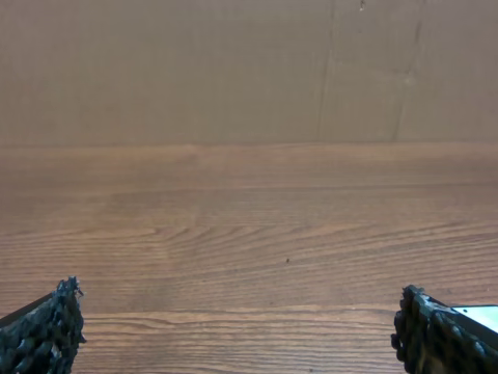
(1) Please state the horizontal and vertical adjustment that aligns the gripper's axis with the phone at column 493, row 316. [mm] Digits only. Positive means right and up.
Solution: 210, -147
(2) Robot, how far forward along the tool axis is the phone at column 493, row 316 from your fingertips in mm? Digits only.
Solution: 133
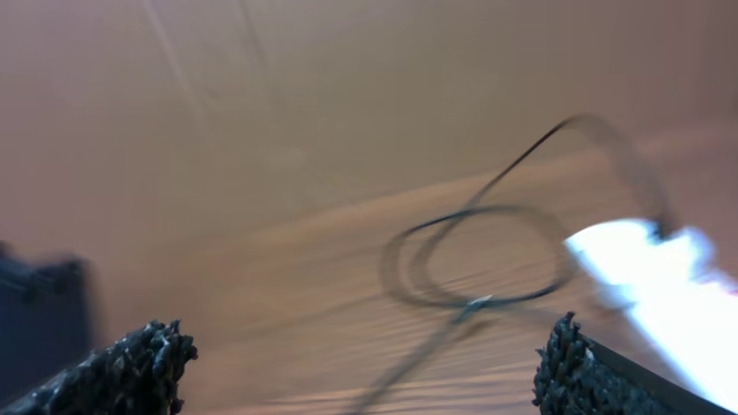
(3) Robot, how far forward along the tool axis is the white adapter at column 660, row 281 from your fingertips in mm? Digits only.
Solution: 146
